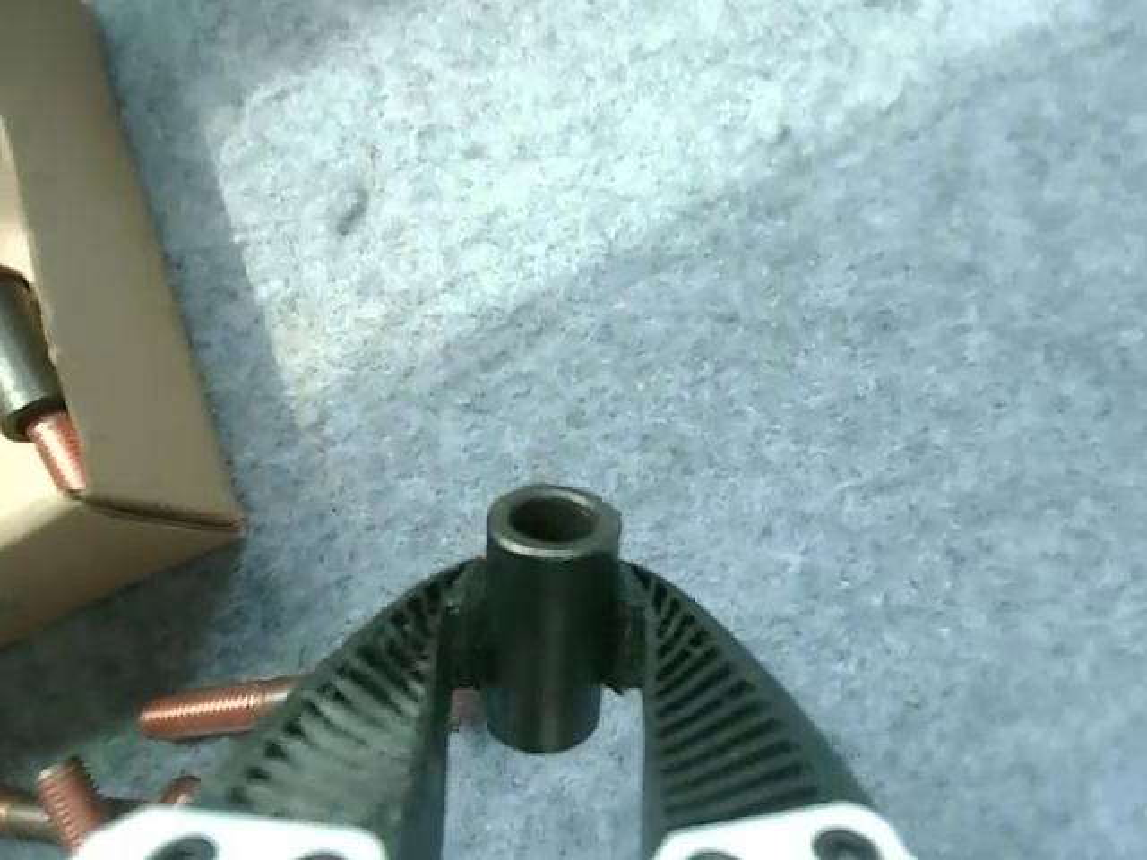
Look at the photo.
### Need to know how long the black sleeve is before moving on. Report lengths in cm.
3.9

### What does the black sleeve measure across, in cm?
1.9

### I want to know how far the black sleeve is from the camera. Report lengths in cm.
11.1

